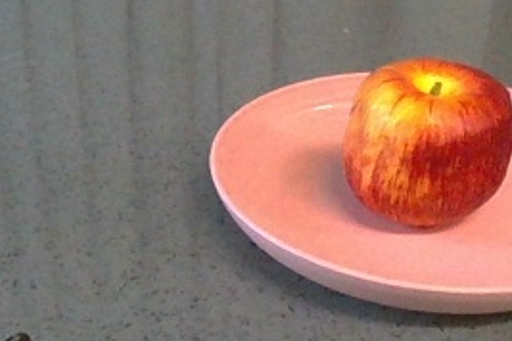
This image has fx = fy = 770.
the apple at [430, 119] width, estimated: 6.8 cm
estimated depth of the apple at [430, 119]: 29.3 cm
